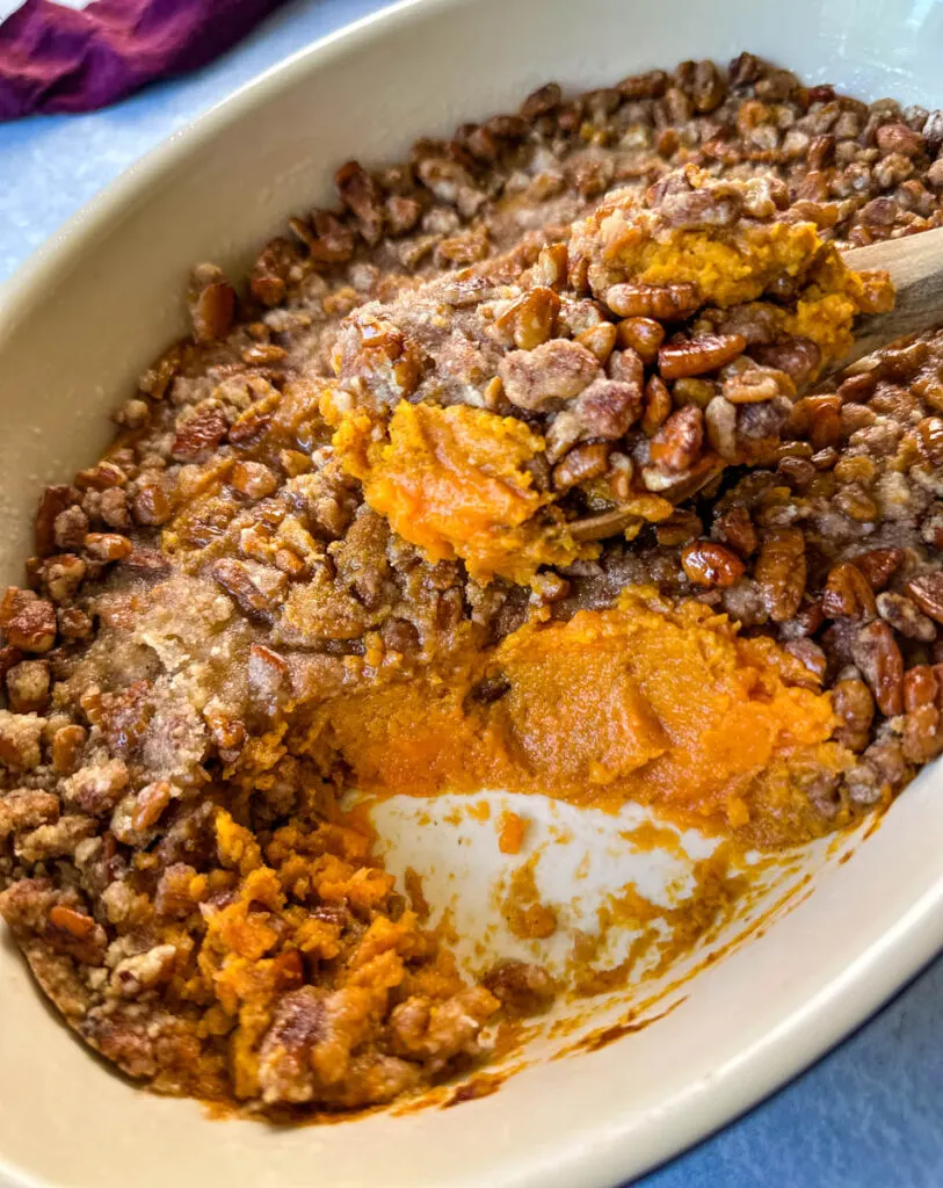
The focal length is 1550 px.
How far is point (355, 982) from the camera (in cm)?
31.2
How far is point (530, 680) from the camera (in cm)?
35.6
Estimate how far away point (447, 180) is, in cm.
41.6
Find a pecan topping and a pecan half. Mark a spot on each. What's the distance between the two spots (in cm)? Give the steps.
Pecan topping: pixel (700, 354), depth ≈ 31.1 cm
Pecan half: pixel (652, 301), depth ≈ 31.2 cm
Offset across the image ≈ 1.4 cm
Depth offset = 31.2 − 31.1 = 0.1 cm
Straight-line distance = √(offset across the image² + depth offset²) = √(1.4² + 0.1²) = 1.4 cm
